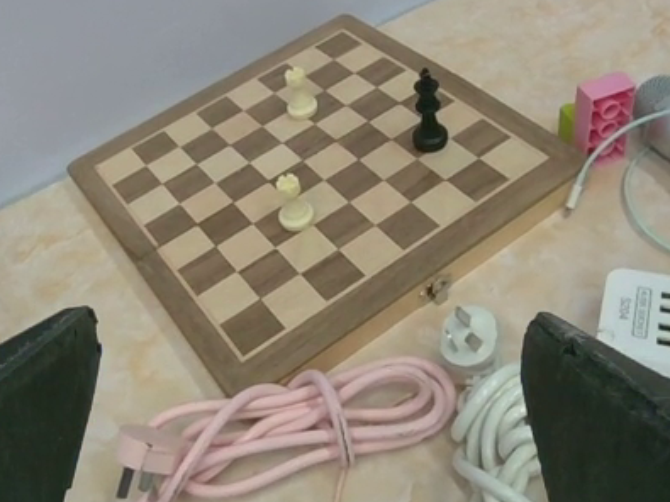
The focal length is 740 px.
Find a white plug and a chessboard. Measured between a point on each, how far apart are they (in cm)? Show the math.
White plug: at (472, 329), depth ≈ 39.8 cm
Chessboard: at (277, 295), depth ≈ 46.8 cm
Offset in the image plane ≈ 10.9 cm
Depth offset = 46.8 − 39.8 = 7.0 cm
Distance = √(offset in the image plane² + depth offset²) = √(10.9² + 7.0²) = 13.0 cm
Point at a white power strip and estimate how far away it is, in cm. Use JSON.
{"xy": [652, 302], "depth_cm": 40.5}
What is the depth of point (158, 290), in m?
0.49
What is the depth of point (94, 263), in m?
0.55
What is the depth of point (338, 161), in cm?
53.9
